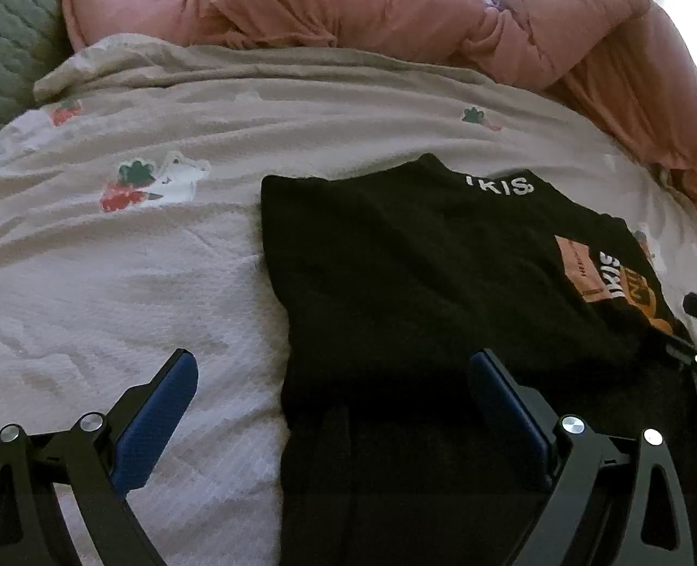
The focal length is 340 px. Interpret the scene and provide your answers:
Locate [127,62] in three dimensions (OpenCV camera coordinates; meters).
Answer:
(-0.322, -0.320, 0.331)

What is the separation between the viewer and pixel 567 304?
193 millimetres

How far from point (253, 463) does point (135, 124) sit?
34.2 centimetres

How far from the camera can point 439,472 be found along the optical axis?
123 millimetres

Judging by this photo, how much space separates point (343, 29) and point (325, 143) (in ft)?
0.85

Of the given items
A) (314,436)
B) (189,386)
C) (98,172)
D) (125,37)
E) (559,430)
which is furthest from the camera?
(125,37)

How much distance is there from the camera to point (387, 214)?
222 mm

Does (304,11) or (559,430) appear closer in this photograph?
(559,430)

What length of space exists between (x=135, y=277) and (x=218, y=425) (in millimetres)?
108

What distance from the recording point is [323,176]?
0.27 m

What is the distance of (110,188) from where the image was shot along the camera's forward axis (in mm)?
218

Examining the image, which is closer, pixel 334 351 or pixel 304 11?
pixel 334 351

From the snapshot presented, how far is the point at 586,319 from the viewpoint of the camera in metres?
0.19

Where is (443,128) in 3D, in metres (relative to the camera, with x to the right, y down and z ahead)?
(0.116, -0.182, 0.357)

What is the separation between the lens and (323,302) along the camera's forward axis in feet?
0.56

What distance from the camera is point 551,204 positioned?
0.30 m

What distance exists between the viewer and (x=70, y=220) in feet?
0.62

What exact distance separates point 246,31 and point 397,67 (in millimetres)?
235

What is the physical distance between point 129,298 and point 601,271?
0.35 metres

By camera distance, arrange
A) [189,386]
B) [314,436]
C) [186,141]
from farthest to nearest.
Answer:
1. [186,141]
2. [314,436]
3. [189,386]

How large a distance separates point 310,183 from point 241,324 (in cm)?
11.4

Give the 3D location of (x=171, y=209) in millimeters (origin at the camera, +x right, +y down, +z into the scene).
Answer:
(-127, -52, 214)
